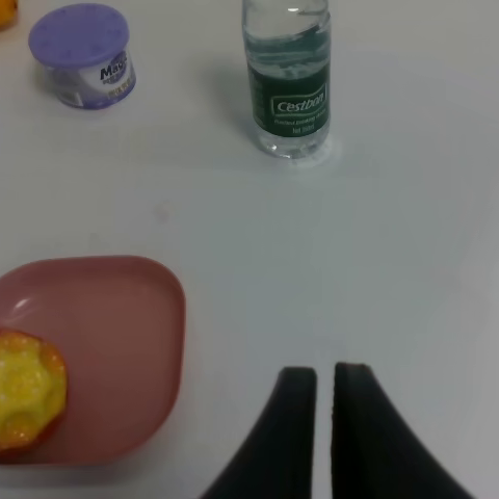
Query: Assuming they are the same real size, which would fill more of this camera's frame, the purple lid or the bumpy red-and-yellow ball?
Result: the bumpy red-and-yellow ball
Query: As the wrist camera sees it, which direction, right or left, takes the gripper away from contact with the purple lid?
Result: right
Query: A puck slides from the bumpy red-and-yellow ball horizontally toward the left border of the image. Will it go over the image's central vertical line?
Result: no
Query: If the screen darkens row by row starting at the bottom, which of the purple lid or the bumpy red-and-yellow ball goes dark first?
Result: the bumpy red-and-yellow ball
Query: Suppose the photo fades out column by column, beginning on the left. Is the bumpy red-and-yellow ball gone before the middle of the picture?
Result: yes
